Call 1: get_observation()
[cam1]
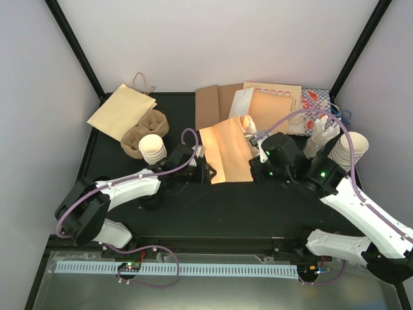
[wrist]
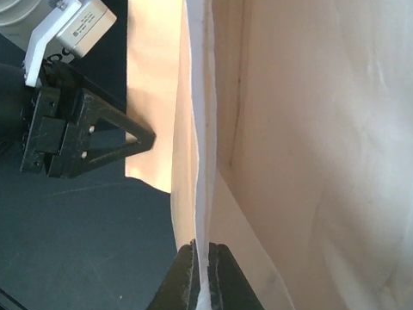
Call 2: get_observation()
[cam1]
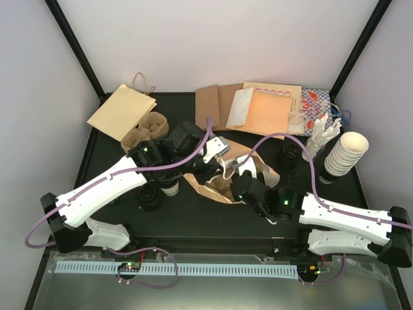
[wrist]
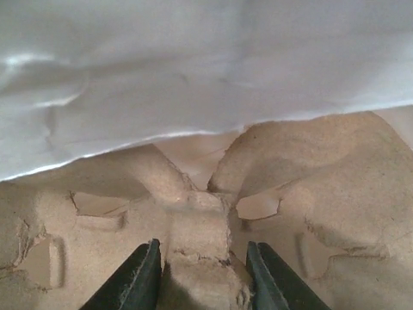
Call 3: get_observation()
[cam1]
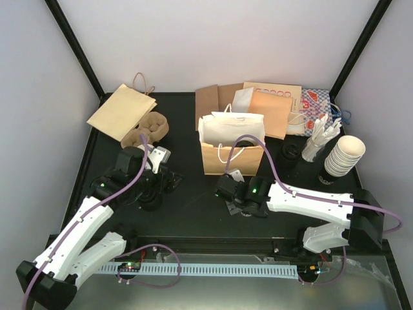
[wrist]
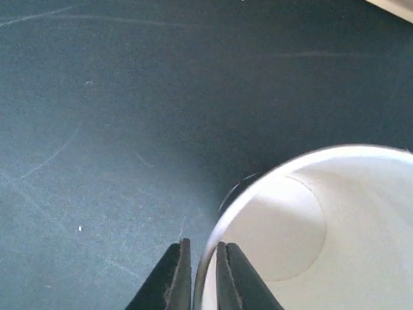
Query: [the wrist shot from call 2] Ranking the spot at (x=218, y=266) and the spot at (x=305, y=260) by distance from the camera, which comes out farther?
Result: In terms of distance to the camera, between the spot at (x=218, y=266) and the spot at (x=305, y=260) the larger belongs to the spot at (x=305, y=260).
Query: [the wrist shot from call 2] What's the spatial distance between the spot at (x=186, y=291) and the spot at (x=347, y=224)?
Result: From the spot at (x=186, y=291) to the spot at (x=347, y=224) it is 6.5 centimeters.
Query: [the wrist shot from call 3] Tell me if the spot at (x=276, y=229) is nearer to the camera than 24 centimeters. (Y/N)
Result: Y.
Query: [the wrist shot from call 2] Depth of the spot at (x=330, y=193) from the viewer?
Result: Seen from the camera, the spot at (x=330, y=193) lies at a depth of 11.4 centimeters.
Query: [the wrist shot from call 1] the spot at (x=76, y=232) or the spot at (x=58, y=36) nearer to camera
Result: Looking at the spot at (x=76, y=232) and the spot at (x=58, y=36), the camera sits closer to the spot at (x=58, y=36).
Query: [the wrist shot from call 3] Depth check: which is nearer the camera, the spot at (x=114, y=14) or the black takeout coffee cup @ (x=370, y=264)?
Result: When the spot at (x=114, y=14) and the black takeout coffee cup @ (x=370, y=264) are compared by distance to the camera, the closer is the black takeout coffee cup @ (x=370, y=264).
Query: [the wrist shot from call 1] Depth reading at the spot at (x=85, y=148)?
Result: The range from the camera to the spot at (x=85, y=148) is 24.7 centimeters.
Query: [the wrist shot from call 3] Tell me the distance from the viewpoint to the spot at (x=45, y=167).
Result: Seen from the camera, the spot at (x=45, y=167) lies at a depth of 18.9 centimeters.
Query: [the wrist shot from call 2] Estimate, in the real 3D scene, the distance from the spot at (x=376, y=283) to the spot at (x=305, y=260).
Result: distance from the spot at (x=376, y=283) to the spot at (x=305, y=260) is roughly 2.3 centimeters
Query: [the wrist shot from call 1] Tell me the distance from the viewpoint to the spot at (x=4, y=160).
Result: The distance from the camera to the spot at (x=4, y=160) is 42.1 centimeters.
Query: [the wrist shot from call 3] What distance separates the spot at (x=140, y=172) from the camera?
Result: From the lens, the spot at (x=140, y=172) is about 19.3 centimeters away.
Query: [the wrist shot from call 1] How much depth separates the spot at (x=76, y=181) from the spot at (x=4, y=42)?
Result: Relative to the camera, the spot at (x=4, y=42) is deeper than the spot at (x=76, y=181) by 7.2 centimeters.
